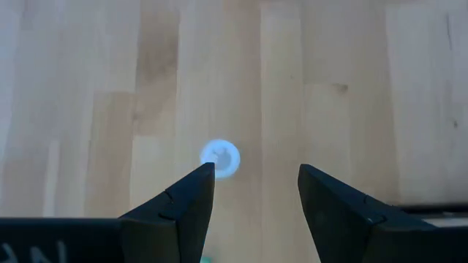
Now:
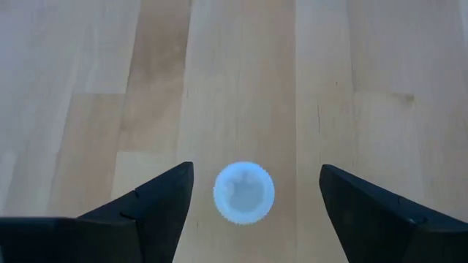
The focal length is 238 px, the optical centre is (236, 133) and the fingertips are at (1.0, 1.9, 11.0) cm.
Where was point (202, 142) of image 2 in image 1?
[193, 127]
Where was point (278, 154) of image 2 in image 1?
[246, 133]
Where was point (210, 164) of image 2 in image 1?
[199, 142]
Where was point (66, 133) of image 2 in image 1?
[93, 125]
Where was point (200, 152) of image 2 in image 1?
[193, 134]
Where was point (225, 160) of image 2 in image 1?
[209, 138]
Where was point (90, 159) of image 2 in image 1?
[113, 144]
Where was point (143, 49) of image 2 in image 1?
[145, 54]
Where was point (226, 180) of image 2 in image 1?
[208, 152]
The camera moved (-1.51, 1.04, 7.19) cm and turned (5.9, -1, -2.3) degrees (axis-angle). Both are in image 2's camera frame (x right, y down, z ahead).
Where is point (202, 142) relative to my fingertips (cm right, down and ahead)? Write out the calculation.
Match in image 1: (193, 127)
Lens distortion: small
Without the rotation = (193, 127) rotated by (-5.9, 1, 2.3) degrees = (197, 150)
Disparity in y = 150 - 142 = 8 px, too small to triangulate
Estimated depth ~ 18.7 cm
Right of the camera = (x - centre x) * depth / focal length = (202 - 236) * 18.7 / 238 = -2.7 cm
Down from the camera = (y - centre y) * depth / focal length = (142 - 133) * 18.7 / 238 = 0.7 cm
From the fingertips = (right, down, depth) - fingertips = (-2.7, 0.7, 18.7) - (1.0, 1.9, 11.0) = (-3.7, -1.2, 7.7) cm
Between the fingers? no
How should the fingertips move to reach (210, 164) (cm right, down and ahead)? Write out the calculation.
Match in image 1: (199, 142)
Lens distortion: small
Without the rotation = (199, 142) rotated by (-5.9, 1, 2.3) degrees = (202, 165)
Disparity in x = 202 - 210 = -8 px, too small to triangulate
Estimated depth ~ 18.3 cm
Right of the camera = (x - centre x) * depth / focal length = (210 - 236) * 18.3 / 238 = -2.0 cm
Down from the camera = (y - centre y) * depth / focal length = (164 - 133) * 18.3 / 238 = 2.4 cm
From the fingertips = (right, down, depth) - fingertips = (-2.0, 2.4, 18.3) - (1.0, 1.9, 11.0) = (-3.0, 0.5, 7.3) cm
Between the fingers? no
